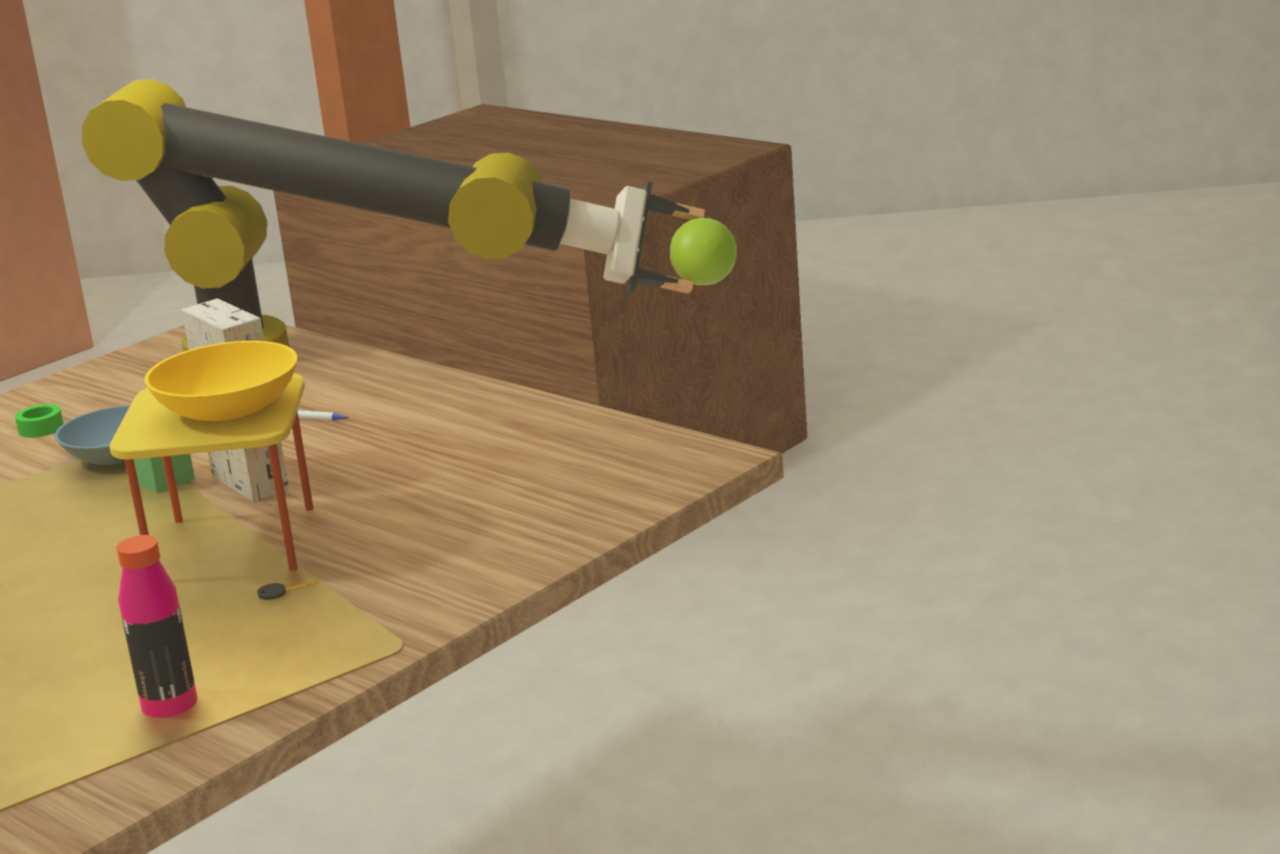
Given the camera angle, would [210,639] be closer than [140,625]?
No

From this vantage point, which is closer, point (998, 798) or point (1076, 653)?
point (998, 798)

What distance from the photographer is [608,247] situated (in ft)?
6.766

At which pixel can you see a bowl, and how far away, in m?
[222, 376], 1.726 m

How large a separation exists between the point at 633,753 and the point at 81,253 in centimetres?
291.4

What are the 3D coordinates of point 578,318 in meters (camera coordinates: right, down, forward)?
(-0.102, -0.180, 3.230)

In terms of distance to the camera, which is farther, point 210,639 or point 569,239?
point 569,239

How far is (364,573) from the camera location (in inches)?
65.63

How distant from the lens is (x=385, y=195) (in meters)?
2.036

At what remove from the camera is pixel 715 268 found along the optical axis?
6.790 ft

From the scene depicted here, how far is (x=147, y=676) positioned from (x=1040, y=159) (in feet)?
12.897

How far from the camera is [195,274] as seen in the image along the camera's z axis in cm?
210.9

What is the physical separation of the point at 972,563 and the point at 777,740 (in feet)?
2.017

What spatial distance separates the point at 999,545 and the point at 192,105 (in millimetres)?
2639

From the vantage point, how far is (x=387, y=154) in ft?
6.707

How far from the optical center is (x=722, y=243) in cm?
206.9

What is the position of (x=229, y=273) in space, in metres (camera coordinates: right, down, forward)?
(-0.445, -0.166, 2.105)

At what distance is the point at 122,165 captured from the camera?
2067 millimetres
